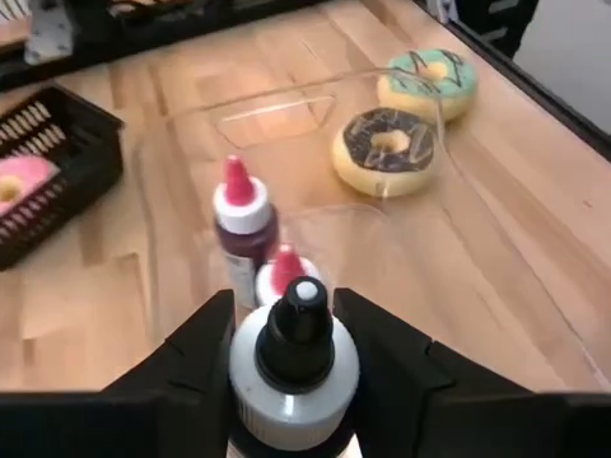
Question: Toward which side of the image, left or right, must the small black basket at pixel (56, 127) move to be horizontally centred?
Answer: Right.

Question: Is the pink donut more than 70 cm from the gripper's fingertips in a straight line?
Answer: No.

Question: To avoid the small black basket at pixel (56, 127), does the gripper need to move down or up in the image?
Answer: Down.

